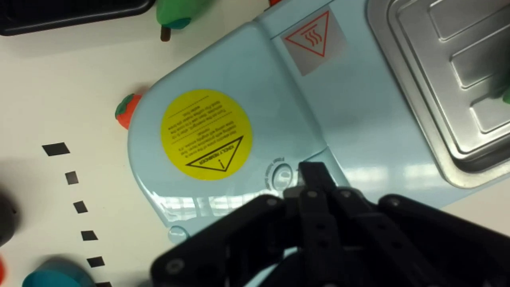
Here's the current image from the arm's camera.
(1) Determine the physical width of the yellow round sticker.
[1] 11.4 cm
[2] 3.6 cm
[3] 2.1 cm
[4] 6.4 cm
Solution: 4
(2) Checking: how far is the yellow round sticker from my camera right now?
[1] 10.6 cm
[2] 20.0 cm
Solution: 2
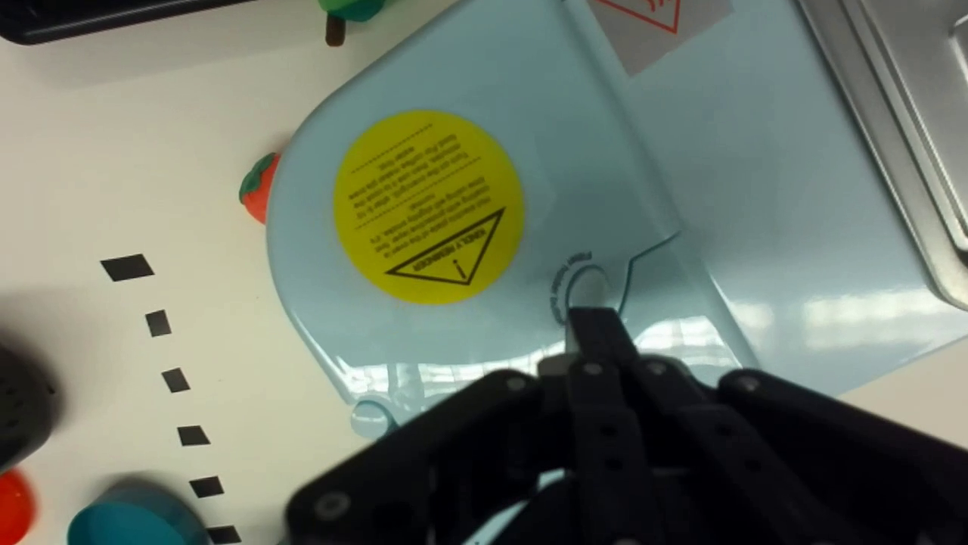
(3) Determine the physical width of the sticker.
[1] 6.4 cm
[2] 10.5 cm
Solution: 1
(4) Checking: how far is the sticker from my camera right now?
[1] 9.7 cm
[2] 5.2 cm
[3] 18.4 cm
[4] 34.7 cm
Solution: 3
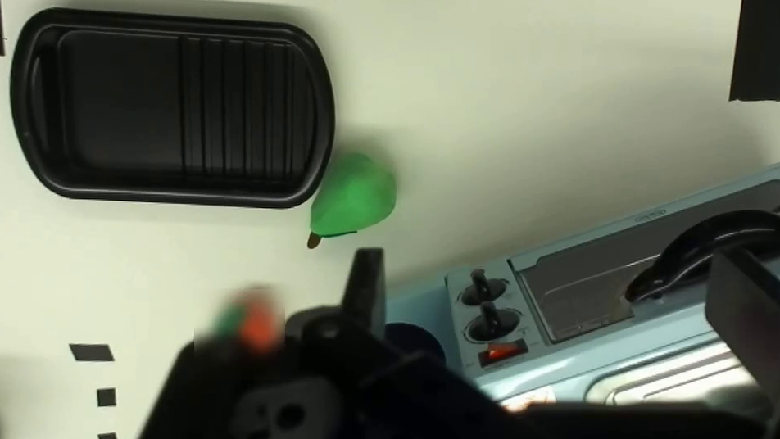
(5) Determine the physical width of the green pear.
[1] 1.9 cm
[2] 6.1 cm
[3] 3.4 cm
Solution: 2
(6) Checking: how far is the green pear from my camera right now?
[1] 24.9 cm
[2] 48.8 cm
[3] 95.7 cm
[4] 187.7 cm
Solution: 2
